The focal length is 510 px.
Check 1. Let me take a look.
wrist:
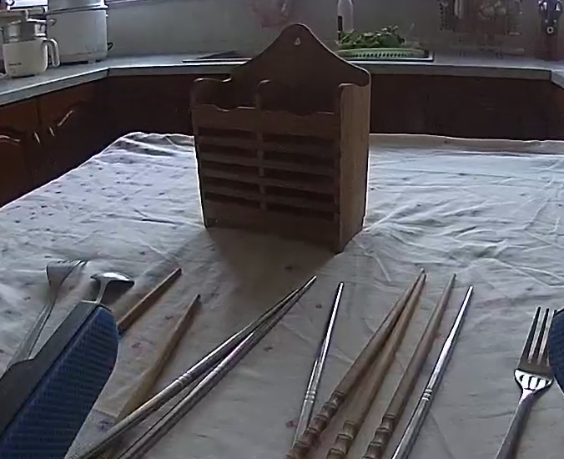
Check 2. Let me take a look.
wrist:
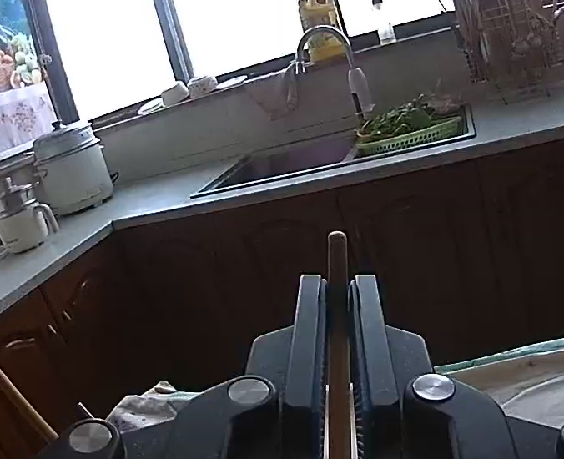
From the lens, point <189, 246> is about 146.8 cm away.
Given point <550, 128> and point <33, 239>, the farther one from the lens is point <33, 239>.
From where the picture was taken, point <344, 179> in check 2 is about 124.2 cm away.
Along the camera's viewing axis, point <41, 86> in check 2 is 216.4 cm out.
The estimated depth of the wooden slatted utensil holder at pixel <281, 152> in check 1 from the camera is 42.5 cm.
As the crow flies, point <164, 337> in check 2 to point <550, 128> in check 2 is 130.7 cm.
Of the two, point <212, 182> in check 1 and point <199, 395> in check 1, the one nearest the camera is point <199, 395> in check 1.
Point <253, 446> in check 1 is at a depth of 23.8 cm.
